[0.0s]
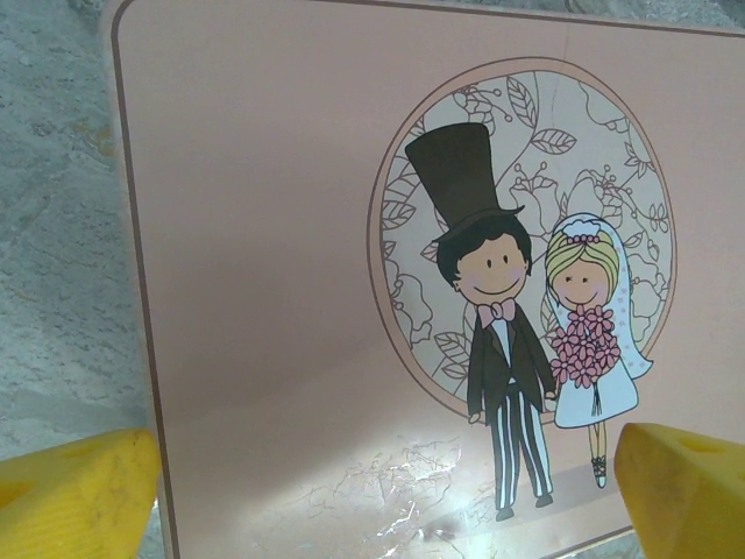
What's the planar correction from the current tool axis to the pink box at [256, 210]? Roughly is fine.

Left 33 mm, up 37 mm

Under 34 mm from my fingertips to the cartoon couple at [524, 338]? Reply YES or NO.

NO

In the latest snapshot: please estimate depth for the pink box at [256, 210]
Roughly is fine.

117 mm

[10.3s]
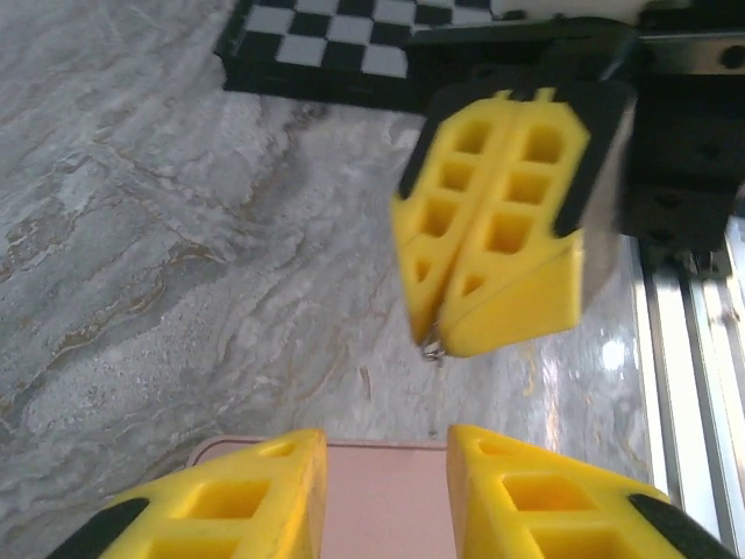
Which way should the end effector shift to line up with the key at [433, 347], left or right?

Right

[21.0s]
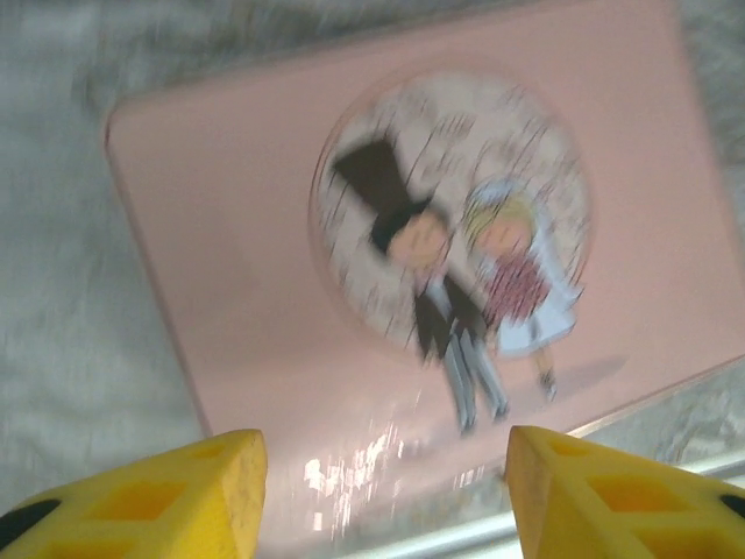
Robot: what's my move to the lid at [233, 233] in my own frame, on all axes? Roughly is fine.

Left 55 mm, up 16 mm, forward 87 mm

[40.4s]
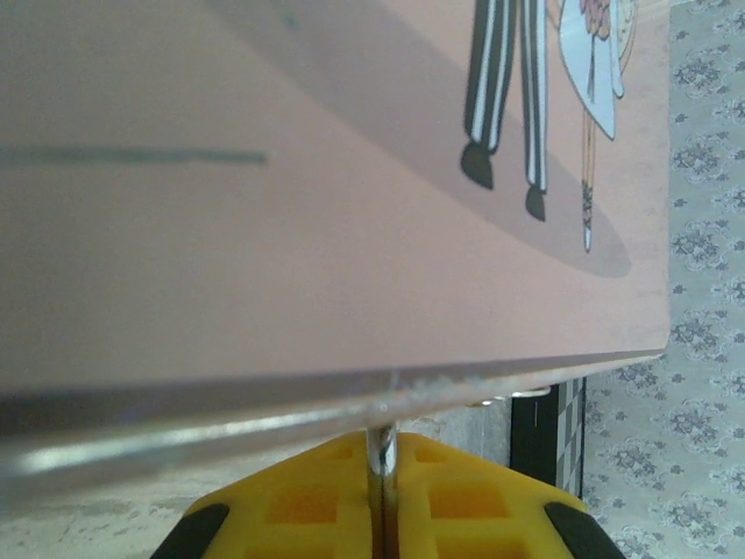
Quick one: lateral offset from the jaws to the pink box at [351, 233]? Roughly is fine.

Left 3 mm

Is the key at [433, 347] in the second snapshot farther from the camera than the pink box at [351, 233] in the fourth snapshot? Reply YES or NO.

YES

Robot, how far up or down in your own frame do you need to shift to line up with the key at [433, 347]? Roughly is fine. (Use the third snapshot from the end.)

Up 2 mm

